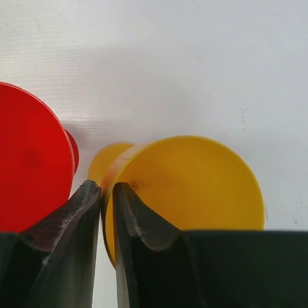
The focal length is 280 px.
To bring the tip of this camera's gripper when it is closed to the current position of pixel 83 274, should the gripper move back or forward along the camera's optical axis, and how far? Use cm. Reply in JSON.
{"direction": "back", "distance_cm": 5.0}

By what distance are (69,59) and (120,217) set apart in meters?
0.238

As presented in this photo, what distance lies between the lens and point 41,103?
4.91 inches

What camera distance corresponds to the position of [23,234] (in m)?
0.072

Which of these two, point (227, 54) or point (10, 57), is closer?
point (10, 57)

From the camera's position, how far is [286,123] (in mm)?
337

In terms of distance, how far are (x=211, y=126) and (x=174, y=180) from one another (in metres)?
0.161

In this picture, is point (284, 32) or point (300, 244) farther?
point (284, 32)

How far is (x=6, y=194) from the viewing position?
0.438ft

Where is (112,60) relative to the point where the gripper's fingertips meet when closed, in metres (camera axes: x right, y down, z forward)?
(-0.019, -0.118, 0.146)

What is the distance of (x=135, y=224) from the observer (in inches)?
3.33

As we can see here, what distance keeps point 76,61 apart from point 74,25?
3.8 centimetres

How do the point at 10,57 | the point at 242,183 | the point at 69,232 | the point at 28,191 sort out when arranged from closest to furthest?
the point at 69,232, the point at 28,191, the point at 242,183, the point at 10,57

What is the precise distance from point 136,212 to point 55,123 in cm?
6.3

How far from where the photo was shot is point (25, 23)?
0.892 feet

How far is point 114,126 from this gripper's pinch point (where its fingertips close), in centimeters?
15.7

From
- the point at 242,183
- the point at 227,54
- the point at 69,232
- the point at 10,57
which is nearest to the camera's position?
the point at 69,232

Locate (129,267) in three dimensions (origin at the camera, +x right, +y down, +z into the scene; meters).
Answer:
(-0.007, 0.031, 0.077)

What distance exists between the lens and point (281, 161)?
338 mm

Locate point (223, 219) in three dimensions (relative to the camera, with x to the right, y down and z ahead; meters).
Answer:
(0.038, 0.037, 0.166)

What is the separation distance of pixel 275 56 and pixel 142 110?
0.163 m

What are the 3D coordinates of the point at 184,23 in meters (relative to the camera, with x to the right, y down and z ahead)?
(0.031, -0.142, 0.309)

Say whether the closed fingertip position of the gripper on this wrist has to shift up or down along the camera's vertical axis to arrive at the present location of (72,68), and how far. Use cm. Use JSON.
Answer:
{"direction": "up", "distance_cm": 10.8}

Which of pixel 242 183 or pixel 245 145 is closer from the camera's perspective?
pixel 242 183

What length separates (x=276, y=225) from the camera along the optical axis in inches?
13.35

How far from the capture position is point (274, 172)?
33.6cm

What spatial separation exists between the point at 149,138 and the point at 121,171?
16.7 cm
